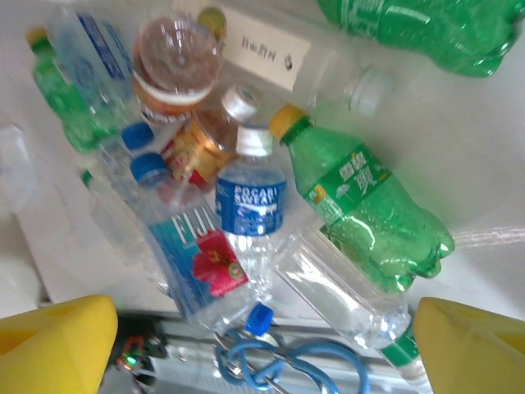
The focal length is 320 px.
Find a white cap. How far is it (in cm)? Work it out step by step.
Pixel: (239, 100)
Edge pixels: (228, 90), (253, 115)
Size in the image = √((253 - 228)² + (115 - 90)²) = 35 px
Real size ≈ 2.9 cm
Distance = focal length · real size / size in the image = 320 · 2.9 / 35 = 26.5 cm
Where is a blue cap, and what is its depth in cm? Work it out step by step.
Pixel: (261, 315)
Edge pixels: (253, 333), (266, 307)
Size in the image = √((266 - 253)² + (333 - 307)²) = 29 px
Real size ≈ 2.8 cm
Distance = focal length · real size / size in the image = 320 · 2.8 / 29 = 30.9 cm
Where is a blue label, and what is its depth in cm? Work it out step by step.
Pixel: (248, 209)
Edge pixels: (216, 206), (283, 210)
Size in the image = √((283 - 216)² + (210 - 206)²) = 67 px
Real size ≈ 5.7 cm
Distance = focal length · real size / size in the image = 320 · 5.7 / 67 = 27.2 cm
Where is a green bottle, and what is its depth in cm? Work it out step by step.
Pixel: (392, 238)
Edge pixels: (273, 117), (430, 277)
Size in the image = √((430 - 273)² + (277 - 117)²) = 224 px
Real size ≈ 15.8 cm
Distance = focal length · real size / size in the image = 320 · 15.8 / 224 = 22.6 cm
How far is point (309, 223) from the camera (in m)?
0.269
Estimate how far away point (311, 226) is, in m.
0.264
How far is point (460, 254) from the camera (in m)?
0.247
